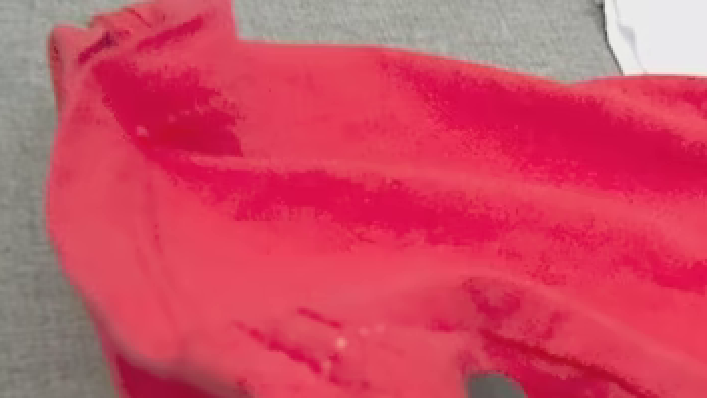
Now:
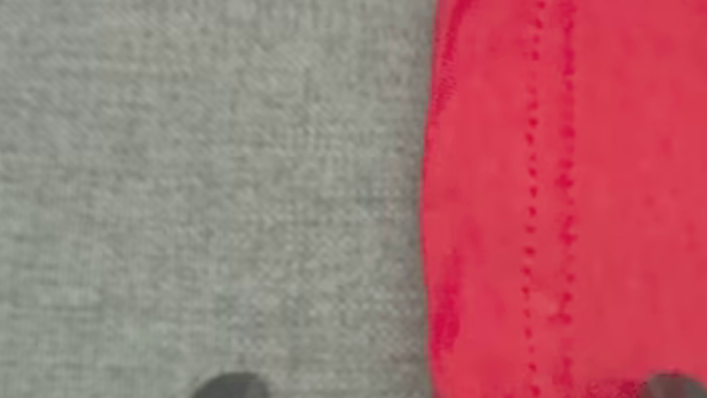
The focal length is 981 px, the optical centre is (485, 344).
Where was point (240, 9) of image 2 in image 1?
out of view
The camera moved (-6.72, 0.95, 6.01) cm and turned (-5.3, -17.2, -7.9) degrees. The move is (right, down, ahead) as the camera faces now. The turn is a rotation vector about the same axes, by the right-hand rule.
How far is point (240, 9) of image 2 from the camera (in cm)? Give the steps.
Match in image 1: out of view, so can't triangulate
Depth by eye ≈ 11.9 cm
